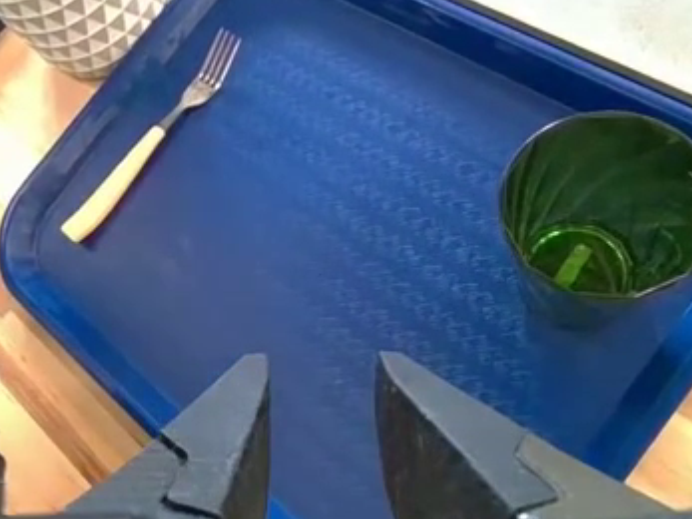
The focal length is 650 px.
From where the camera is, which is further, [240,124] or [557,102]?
[240,124]

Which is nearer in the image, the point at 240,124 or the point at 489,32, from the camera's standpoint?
the point at 489,32

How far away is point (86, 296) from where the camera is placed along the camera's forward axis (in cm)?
47.3

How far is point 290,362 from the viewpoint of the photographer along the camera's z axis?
428 millimetres

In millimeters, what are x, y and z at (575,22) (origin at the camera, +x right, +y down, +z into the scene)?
(151, -158, 456)

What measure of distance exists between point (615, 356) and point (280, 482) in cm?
21.2

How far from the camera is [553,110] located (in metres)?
0.441

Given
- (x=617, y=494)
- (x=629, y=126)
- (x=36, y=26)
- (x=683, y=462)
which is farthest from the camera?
(x=36, y=26)

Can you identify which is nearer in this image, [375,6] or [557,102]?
[557,102]

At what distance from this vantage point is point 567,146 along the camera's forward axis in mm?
326

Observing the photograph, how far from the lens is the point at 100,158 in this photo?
510mm

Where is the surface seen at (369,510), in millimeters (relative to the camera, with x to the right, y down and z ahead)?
(13, 150, 389)

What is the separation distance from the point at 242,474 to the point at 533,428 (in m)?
0.348

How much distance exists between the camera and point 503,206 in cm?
31.5

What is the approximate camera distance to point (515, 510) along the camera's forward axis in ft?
0.204

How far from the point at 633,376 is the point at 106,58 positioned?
0.443 m

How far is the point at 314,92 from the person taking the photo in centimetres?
48.6

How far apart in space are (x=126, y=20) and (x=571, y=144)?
353mm

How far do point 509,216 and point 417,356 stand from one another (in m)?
0.124

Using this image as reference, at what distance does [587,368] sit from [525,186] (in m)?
0.124

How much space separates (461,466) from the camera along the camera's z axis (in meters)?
0.072

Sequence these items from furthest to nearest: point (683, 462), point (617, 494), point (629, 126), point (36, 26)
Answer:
1. point (36, 26)
2. point (683, 462)
3. point (629, 126)
4. point (617, 494)

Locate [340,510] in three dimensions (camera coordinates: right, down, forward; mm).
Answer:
(-5, 152, 392)
